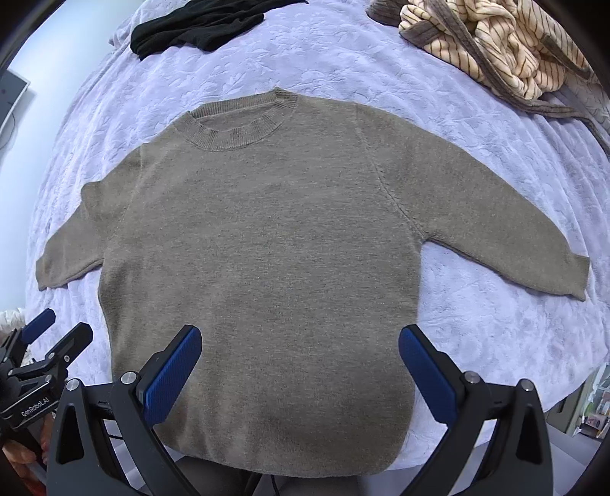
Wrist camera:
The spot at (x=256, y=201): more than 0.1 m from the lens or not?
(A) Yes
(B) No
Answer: (A)
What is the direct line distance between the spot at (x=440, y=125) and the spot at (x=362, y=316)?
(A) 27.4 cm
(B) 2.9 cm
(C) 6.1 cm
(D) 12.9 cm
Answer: (A)
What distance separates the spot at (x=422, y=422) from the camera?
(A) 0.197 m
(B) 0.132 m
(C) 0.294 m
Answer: (A)
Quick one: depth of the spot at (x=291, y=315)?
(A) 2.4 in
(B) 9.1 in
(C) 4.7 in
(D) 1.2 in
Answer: (B)
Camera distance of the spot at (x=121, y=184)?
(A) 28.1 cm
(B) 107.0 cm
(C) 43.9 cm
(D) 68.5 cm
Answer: (A)
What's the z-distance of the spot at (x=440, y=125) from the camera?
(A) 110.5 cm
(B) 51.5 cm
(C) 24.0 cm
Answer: (C)
